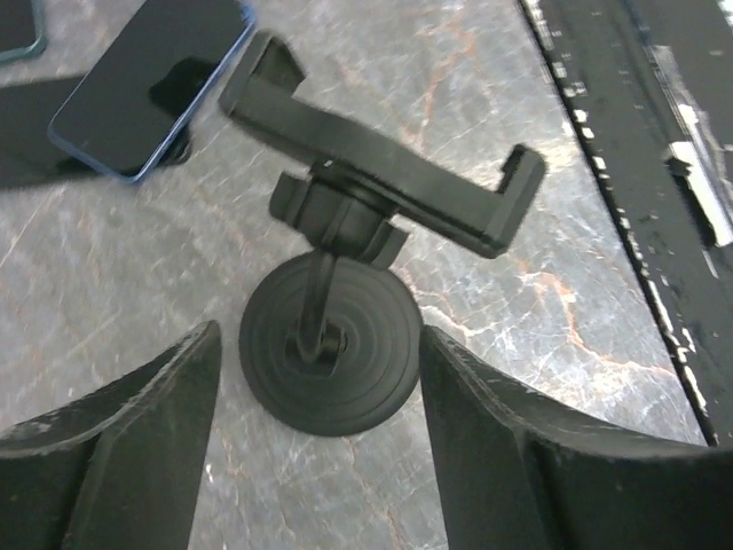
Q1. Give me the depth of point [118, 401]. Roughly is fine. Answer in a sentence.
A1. Point [118, 401] is at a depth of 9 centimetres.

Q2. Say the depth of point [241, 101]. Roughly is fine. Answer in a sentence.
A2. In this image, the depth of point [241, 101] is roughly 11 centimetres.

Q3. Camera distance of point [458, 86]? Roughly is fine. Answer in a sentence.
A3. The image puts point [458, 86] at a depth of 33 centimetres.

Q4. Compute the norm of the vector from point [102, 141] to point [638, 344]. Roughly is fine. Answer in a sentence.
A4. Taking depth into account, point [102, 141] and point [638, 344] are 35 centimetres apart.

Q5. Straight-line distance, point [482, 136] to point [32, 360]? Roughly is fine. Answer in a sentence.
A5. The distance of point [482, 136] from point [32, 360] is about 32 centimetres.

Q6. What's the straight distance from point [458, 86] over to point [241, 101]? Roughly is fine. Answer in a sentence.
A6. The estimated distance from point [241, 101] to point [458, 86] is 25 centimetres.

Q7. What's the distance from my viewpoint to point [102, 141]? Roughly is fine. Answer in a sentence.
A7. Point [102, 141] appears at a camera distance of 30 centimetres.

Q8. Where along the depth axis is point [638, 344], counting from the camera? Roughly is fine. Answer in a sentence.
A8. The z-distance from the camera to point [638, 344] is 31 centimetres.

